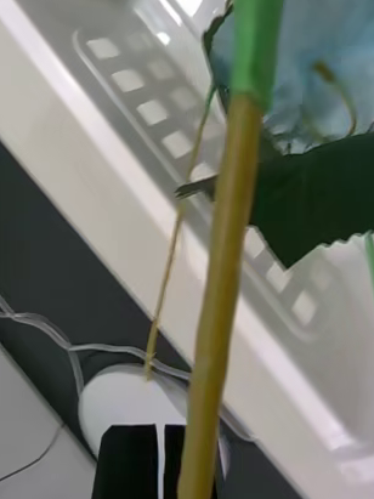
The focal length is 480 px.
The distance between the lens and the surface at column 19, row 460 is 166.2 centimeters.
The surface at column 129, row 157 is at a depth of 25.7 centimeters.
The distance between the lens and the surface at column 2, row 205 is 161.0 centimeters.
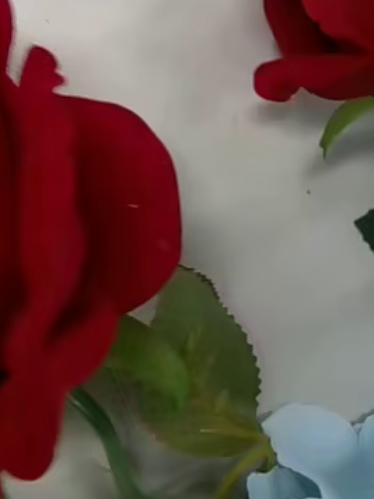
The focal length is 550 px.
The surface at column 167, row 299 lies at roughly 13.1 centimeters from the camera.
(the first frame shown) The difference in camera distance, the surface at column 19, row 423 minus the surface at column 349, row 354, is 143.0 centimeters.
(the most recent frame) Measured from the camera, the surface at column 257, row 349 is 14.3 centimeters away.
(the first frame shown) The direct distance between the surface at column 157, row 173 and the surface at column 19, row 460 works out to 168.7 centimeters.
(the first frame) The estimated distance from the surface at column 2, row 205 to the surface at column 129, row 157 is 148.5 centimeters.
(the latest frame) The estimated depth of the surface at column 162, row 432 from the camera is 13.5 centimeters.
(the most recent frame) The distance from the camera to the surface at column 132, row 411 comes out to 13.4 centimeters.
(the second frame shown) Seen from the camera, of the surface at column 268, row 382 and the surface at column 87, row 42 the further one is the surface at column 268, row 382.
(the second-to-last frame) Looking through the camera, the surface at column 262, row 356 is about 27.8 centimeters away.
